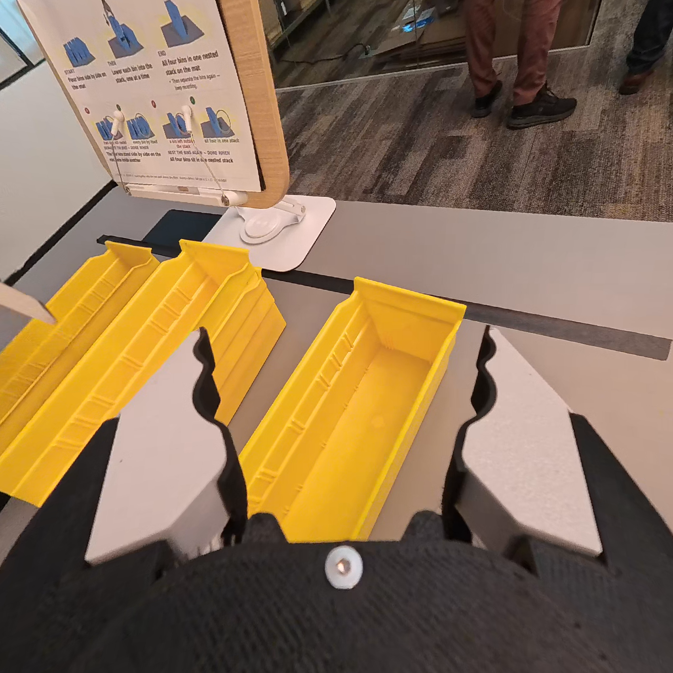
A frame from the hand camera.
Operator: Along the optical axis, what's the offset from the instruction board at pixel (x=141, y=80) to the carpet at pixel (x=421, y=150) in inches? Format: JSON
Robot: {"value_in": 55.7}
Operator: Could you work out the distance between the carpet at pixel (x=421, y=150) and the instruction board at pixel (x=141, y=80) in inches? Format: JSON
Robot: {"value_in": 68.5}
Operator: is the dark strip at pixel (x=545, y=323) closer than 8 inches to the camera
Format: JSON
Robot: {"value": false}
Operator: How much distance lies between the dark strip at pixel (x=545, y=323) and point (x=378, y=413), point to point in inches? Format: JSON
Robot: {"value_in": 7.9}
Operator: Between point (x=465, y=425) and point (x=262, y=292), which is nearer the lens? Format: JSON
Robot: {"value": "point (x=465, y=425)"}
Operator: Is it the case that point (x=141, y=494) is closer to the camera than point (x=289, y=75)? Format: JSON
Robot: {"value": true}
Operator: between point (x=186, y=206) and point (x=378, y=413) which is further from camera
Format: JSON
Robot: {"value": "point (x=186, y=206)"}
